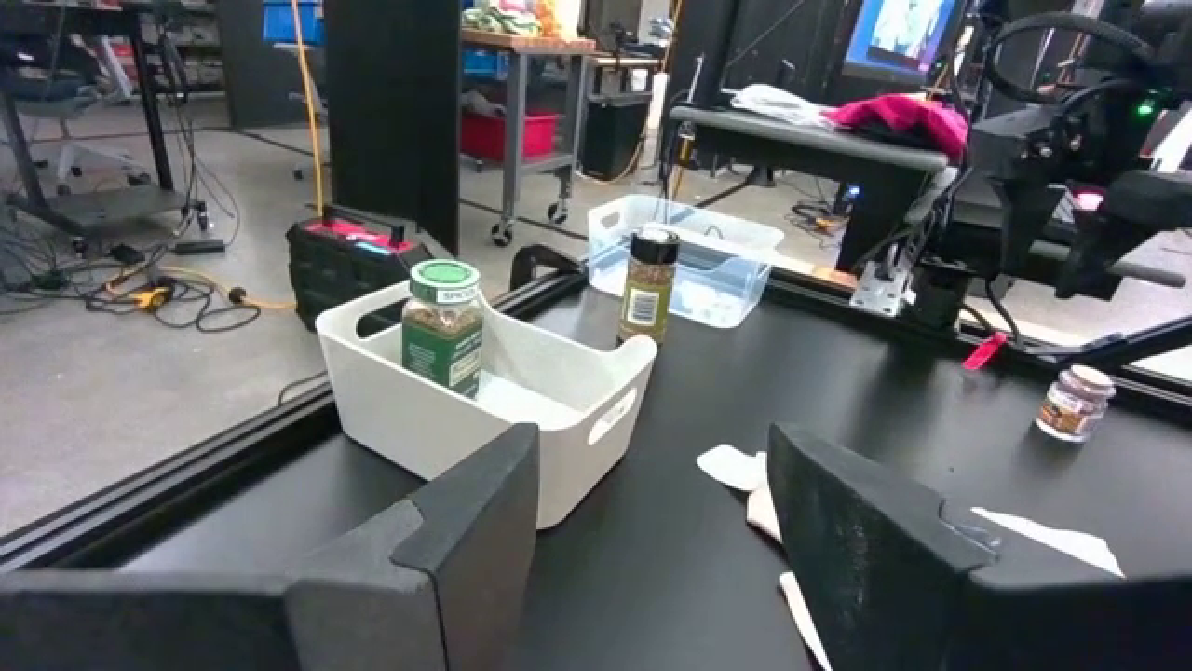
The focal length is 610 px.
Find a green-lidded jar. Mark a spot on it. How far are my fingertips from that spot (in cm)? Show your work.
Where the fingertips would meet: pixel (657, 446), depth ≈ 11.0 cm
Green-lidded jar: pixel (444, 321), depth ≈ 39.1 cm
Forward = object depth - fingertip depth = 39.1 - 11.0 = 28.1 cm
Right of the fingertips ≈ -11.2 cm
Down from the fingertips ≈ -3.2 cm
Total distance = √(forward² + right² + down²) = √(28.1² + (-11.2)² + (-3.2)²) = 30.4 cm
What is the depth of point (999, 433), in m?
0.51
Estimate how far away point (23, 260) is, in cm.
231.0
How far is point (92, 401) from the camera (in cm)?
169.6
